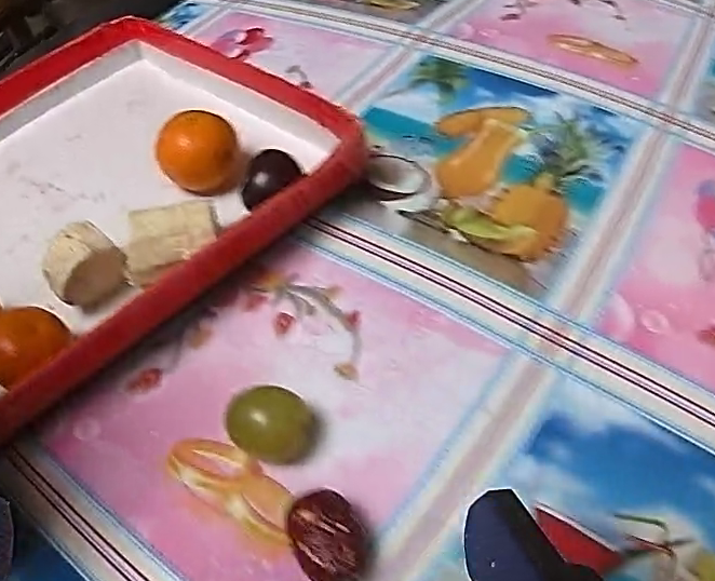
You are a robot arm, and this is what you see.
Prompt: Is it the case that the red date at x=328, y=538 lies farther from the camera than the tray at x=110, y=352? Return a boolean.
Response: false

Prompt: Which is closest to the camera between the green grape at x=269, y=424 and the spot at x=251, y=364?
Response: green grape at x=269, y=424

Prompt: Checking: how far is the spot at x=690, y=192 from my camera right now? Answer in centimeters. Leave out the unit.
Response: 27.1

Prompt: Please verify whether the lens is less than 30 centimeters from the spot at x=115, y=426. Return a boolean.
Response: true

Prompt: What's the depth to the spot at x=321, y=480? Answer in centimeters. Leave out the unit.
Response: 20.3

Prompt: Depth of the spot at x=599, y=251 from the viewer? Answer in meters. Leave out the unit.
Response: 0.254

